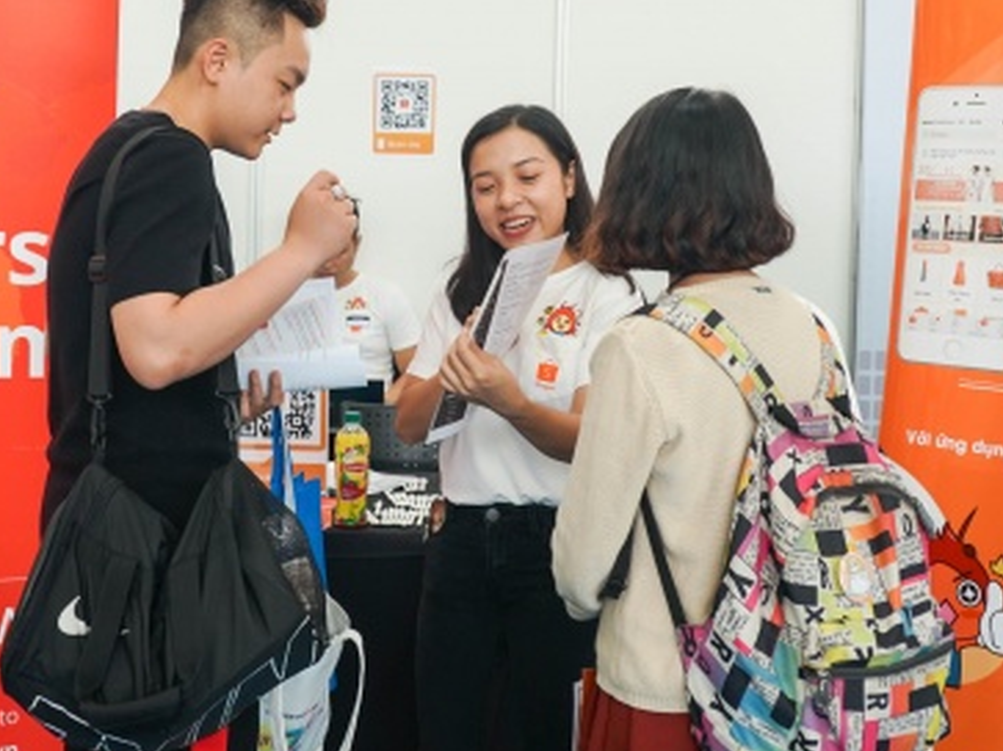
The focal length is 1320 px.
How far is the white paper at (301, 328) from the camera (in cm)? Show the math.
Endpoints: (235, 357), (362, 358)
Physical span ~ 16.9 cm
Span in pixels = sqrt((362 - 235)**2 + (358 - 357)**2) = 127 px
Distance from the camera = focal length * physical span / span in pixels = 1320 * 16.9 / 127 = 175.7 cm
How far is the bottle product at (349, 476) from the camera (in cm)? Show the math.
Endpoints: (352, 410), (351, 527)
Physical span ~ 23.6 cm
Span in pixels = sqrt((352 - 351)**2 + (527 - 410)**2) = 117 px
Distance from the camera = focal length * physical span / span in pixels = 1320 * 23.6 / 117 = 266.3 cm
